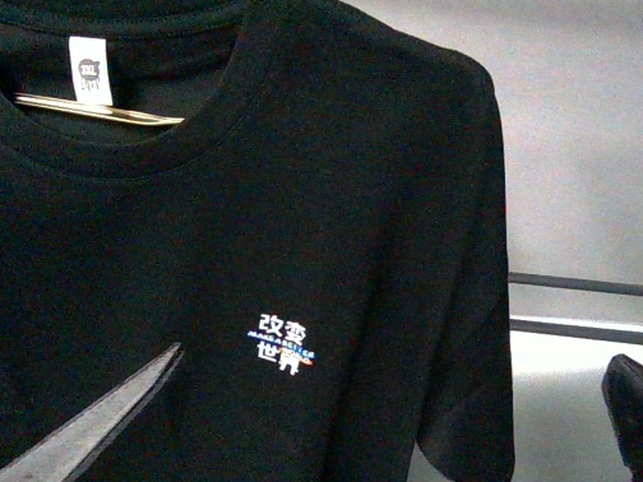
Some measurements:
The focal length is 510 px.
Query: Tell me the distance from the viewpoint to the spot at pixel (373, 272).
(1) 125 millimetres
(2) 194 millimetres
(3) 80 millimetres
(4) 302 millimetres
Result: 4
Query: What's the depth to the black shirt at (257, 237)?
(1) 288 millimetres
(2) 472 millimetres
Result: 1
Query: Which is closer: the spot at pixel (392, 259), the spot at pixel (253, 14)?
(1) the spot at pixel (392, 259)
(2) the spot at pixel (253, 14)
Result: 2
